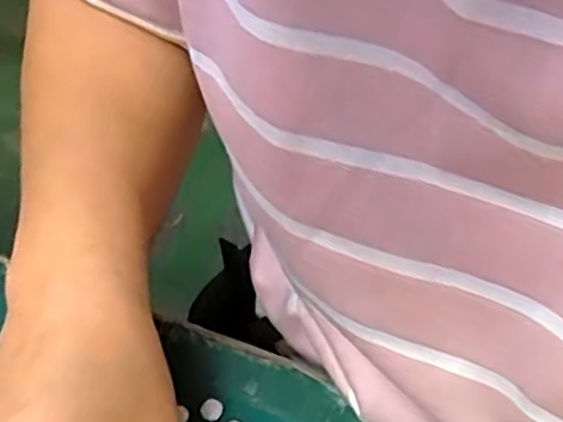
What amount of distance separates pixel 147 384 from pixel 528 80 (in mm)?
147

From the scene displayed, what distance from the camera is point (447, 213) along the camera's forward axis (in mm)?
211

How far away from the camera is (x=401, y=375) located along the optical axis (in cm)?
24.6

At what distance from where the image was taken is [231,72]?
0.757 feet

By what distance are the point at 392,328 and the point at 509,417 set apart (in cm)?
4.7

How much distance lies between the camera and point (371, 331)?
0.788ft

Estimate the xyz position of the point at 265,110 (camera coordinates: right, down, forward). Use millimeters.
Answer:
(-5, -30, 221)

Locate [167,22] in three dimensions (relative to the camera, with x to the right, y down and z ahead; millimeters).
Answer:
(-47, -77, 301)

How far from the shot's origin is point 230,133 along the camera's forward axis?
9.59 inches

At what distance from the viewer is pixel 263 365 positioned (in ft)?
0.97

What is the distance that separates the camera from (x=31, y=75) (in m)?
0.32

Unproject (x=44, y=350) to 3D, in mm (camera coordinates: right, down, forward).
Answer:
(-76, 45, 225)

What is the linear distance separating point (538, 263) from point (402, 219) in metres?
0.04

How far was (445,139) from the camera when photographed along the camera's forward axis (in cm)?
20.3

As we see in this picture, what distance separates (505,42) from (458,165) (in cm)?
4.4

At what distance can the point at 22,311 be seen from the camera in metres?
0.24
